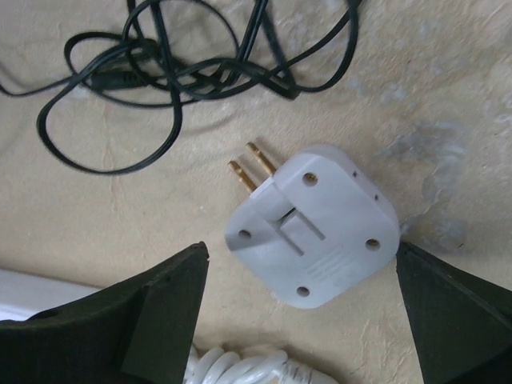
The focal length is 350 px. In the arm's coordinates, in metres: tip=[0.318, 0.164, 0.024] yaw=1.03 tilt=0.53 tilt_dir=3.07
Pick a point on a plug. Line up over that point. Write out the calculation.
Plug: pixel (314, 228)
Where the gripper would land: (302, 258)
Gap right in the picture ≈ 0.006 m
Gap up in the picture ≈ 0.017 m
Picture right, in the arm's axes = (cos(yaw), sin(yaw)) = (cos(1.03), sin(1.03)) = (0.515, 0.857)
Picture up, in the arm's axes = (-sin(yaw), cos(yaw)) = (-0.857, 0.515)
Move = gap right × picture right + gap up × picture up = 0.006 × (0.515, 0.857) + 0.017 × (-0.857, 0.515) = (-0.011, 0.014) m
Target = tip + move = (0.318, 0.164) + (-0.011, 0.014) = (0.307, 0.178) m
Length of the move = √((-0.011)² + 0.014²) = 0.018 m
Already lined up (within 0.02 m)? 0.018 < 0.02, so yes
